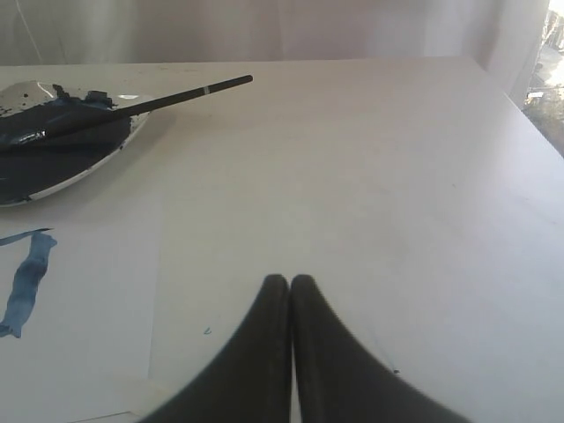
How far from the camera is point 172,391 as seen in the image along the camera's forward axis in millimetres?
261

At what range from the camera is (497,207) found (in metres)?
0.406

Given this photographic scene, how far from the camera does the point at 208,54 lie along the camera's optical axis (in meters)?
0.792

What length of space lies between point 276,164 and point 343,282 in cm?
17.8

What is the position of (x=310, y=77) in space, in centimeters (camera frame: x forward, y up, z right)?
(68.0, 17.8, 4.7)

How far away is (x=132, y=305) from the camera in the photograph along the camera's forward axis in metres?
0.315

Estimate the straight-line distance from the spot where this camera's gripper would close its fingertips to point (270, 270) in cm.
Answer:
22.3

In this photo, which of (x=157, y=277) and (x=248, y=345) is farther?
(x=157, y=277)

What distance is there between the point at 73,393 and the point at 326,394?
25.1cm

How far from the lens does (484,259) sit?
351mm

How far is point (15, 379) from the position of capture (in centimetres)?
26.8

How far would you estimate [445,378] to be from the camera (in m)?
0.268

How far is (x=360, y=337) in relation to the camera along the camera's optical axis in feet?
0.956

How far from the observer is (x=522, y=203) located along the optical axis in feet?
1.349

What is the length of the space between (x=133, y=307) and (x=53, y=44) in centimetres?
68.5

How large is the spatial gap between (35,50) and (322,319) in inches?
35.83

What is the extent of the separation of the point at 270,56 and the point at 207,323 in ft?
1.936

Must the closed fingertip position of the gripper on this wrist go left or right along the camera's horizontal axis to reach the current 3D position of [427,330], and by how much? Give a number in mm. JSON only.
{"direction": "right", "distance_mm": 98}

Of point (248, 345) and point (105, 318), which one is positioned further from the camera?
point (105, 318)

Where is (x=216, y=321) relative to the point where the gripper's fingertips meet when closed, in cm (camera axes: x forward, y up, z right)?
(18.3, -5.6, -4.6)

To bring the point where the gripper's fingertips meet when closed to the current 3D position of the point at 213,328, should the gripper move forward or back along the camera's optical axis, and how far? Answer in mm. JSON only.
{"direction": "forward", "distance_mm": 178}

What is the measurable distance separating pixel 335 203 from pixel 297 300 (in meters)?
0.313

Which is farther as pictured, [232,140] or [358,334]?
[232,140]

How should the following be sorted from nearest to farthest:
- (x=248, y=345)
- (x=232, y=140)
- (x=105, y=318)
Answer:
(x=248, y=345) → (x=105, y=318) → (x=232, y=140)

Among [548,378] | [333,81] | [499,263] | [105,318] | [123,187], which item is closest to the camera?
[548,378]

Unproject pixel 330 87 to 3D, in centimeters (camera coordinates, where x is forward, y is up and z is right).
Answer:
(64.6, 15.5, 7.3)

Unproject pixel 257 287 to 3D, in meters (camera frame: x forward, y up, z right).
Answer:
(0.328, -0.072, -0.017)
